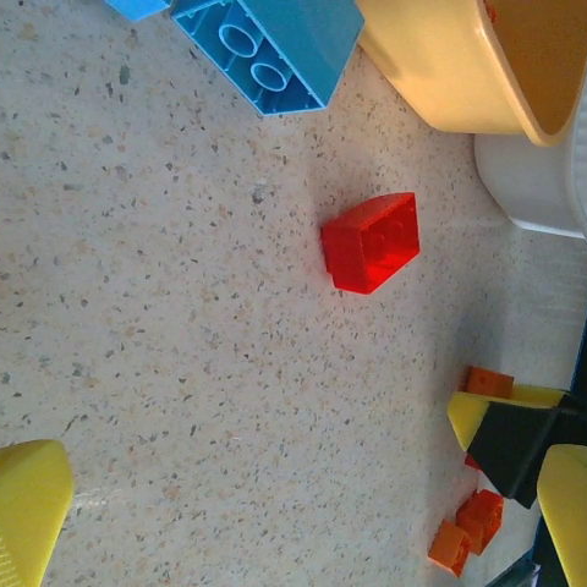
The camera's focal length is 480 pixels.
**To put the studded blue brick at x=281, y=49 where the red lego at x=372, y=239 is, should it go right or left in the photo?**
right

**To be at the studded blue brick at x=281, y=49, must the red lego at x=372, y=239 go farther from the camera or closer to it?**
closer

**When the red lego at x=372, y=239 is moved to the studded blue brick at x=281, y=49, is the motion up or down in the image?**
up

